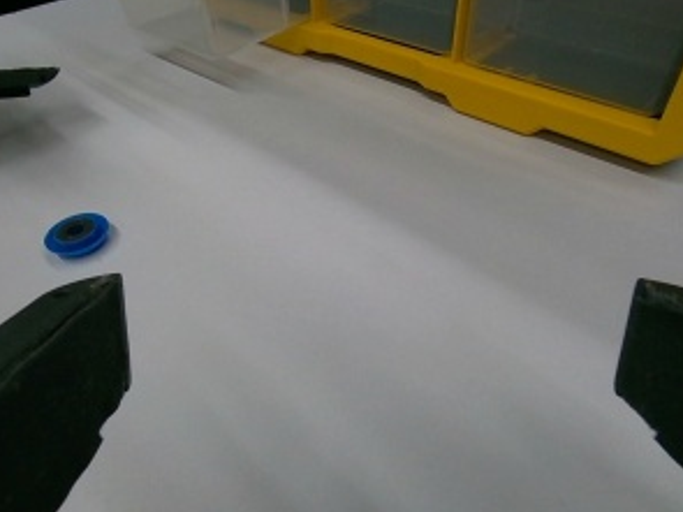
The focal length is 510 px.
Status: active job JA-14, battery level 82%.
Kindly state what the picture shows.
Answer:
The picture shows a close view past two dark gripper fingers of a pale surface holding a small round blue part, with a yellow-framed storage unit and a clear container behind.
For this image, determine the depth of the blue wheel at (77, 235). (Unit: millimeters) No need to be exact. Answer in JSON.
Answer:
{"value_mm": 231}
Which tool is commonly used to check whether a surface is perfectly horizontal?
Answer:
A spirit level
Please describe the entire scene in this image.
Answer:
A pale work surface is seen between two dark gripper fingers at the lower left and lower right. A small round blue object with a dark centre rests on the left side, and another dark object protrudes from the left edge. At the top are a yellow-framed unit with transparent panels and a clear plastic container.
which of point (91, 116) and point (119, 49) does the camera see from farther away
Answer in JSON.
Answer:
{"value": "point (119, 49)"}
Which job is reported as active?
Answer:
JA-14
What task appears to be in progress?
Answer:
Possibly picking up or sorting small parts
